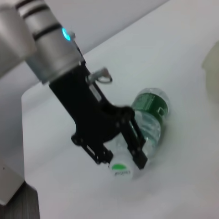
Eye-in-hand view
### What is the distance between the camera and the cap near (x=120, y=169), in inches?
around 14.1 inches

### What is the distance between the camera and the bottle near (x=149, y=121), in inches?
around 15.5 inches

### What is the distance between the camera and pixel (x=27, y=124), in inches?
around 27.5 inches

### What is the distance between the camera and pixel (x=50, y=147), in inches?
around 22.6 inches

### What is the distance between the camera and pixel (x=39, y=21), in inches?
around 11.3 inches

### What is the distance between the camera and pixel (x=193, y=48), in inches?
around 23.2 inches

